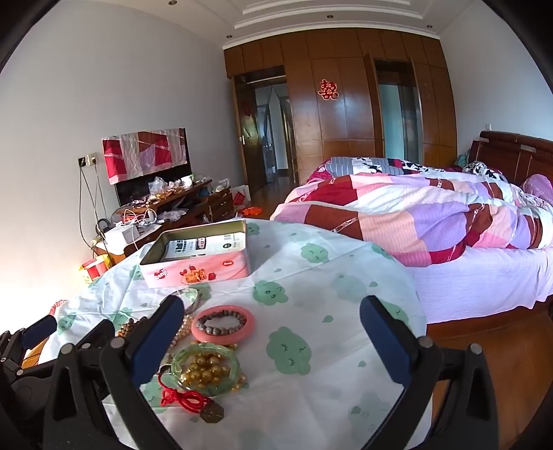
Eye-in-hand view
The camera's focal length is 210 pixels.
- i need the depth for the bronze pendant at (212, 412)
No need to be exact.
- It's about 14 centimetres away.
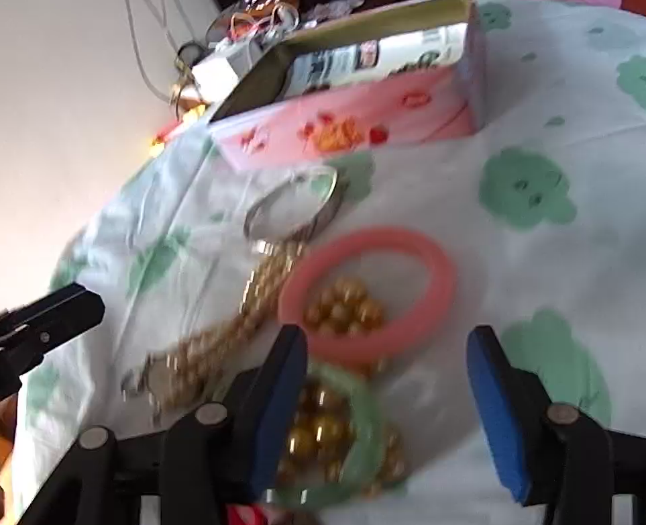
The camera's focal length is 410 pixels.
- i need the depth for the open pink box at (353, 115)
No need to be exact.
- It's about 24 centimetres away.
